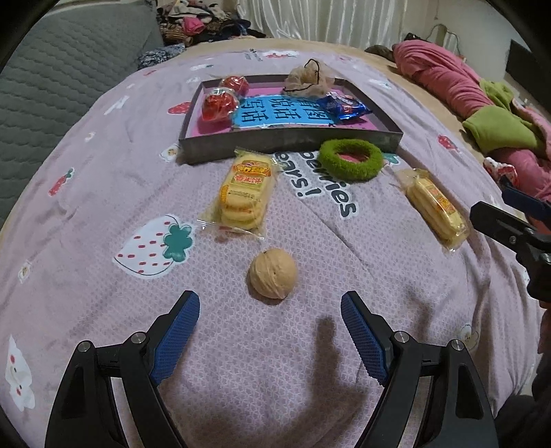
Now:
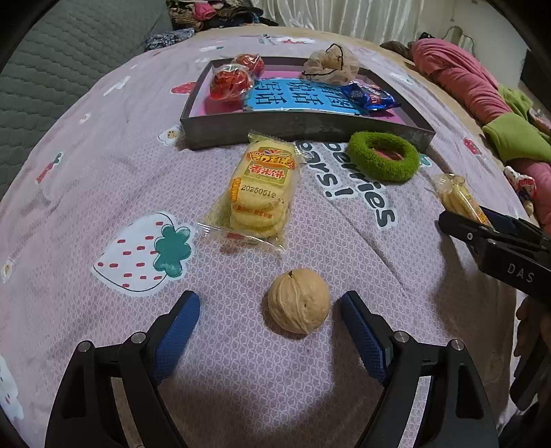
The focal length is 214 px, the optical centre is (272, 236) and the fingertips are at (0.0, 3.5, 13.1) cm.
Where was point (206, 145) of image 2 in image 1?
[201, 161]
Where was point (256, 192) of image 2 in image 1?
[239, 195]
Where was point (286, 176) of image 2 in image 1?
[262, 182]
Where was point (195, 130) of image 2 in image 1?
[191, 148]
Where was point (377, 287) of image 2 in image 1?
[339, 262]
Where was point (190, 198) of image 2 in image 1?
[190, 203]
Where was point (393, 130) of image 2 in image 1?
[362, 136]
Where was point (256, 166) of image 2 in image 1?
[240, 176]
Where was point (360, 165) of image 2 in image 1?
[328, 169]
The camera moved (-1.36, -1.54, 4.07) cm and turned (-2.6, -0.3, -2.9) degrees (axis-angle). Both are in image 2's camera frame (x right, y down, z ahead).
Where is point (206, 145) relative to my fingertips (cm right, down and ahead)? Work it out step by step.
In image 1: (201, 161)
Lens distortion: too large to triangulate
Estimated depth ≈ 19.5 cm
Right of the camera ≈ -6.7 cm
Down from the camera ≈ -9.1 cm
From the fingertips = (right, down, depth) − fingertips = (-6.7, -9.1, 19.5) − (0.0, 3.5, 13.1) = (-6.7, -12.6, 6.4) cm
Would the fingertips close on that exact spot? no
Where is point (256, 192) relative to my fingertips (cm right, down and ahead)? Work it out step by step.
In image 1: (239, 195)
Lens distortion: small
Corrected for the turn = (239, 195) rotated by (2.6, 0.3, 2.9) degrees = (242, 183)
Parallax in x = 242 − 256 = -14 px
Pixels from centre = 242 − 272 = -30 px
Depth = (focal length × move right − pixels from centre × move ahead) / parallax = (214 × (-1.36) − (-30) × 4.07) / (-14) = (-291.04 − (-122.1)) / (-14) = -168.94 / (-14) = 12.1 cm
Right of the camera = (x − centre x) × depth / focal length = (256 − 272) × 12.1 / 214 = -0.9 cm
Down from the camera = (y − centre y) × depth / focal length = (192 − 236) × 12.1 / 214 = -2.5 cm
From the fingertips = (right, down, depth) − fingertips = (-0.9, -2.5, 12.1) − (0.0, 3.5, 13.1) = (-0.9, -6.0, -1.0) cm
Would the fingertips close on that exact spot? no
